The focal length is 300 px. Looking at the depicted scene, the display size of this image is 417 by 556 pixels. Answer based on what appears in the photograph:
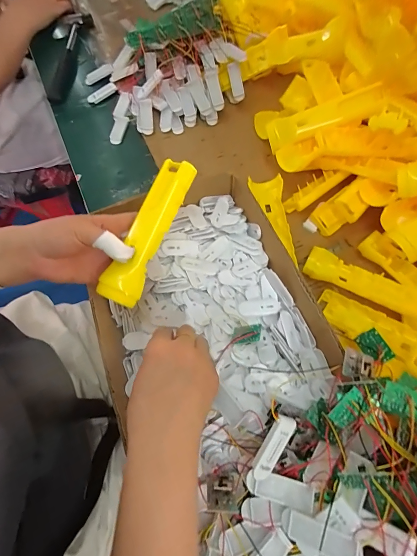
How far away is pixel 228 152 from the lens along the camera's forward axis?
509 mm

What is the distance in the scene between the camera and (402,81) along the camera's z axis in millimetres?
429

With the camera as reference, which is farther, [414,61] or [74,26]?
[74,26]

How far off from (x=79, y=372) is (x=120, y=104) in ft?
1.518

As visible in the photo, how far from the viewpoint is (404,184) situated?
0.376 m

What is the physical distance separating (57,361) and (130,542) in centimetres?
23.4

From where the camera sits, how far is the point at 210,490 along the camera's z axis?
0.261m

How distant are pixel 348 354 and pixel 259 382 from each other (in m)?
0.095

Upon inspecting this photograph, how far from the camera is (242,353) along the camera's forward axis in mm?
336

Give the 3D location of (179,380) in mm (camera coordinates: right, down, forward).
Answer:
(-24, 85, 244)

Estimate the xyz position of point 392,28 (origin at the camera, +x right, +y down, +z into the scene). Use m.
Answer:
(0.252, -0.343, 0.406)

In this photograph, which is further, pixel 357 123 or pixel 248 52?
pixel 248 52

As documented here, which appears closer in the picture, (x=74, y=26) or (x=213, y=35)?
(x=213, y=35)

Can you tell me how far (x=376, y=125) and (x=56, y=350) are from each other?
485 millimetres

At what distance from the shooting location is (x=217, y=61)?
0.512m

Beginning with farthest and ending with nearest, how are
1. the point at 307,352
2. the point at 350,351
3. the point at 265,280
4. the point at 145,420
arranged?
the point at 265,280 → the point at 307,352 → the point at 350,351 → the point at 145,420

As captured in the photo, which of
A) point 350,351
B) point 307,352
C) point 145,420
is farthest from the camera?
point 307,352

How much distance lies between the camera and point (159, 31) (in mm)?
512

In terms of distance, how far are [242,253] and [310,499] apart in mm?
263

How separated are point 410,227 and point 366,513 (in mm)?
321

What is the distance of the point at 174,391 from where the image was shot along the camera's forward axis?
0.779 ft

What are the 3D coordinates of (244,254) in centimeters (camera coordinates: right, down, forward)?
(4.7, -3.0, 38.6)

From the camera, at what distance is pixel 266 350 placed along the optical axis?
13.48 inches
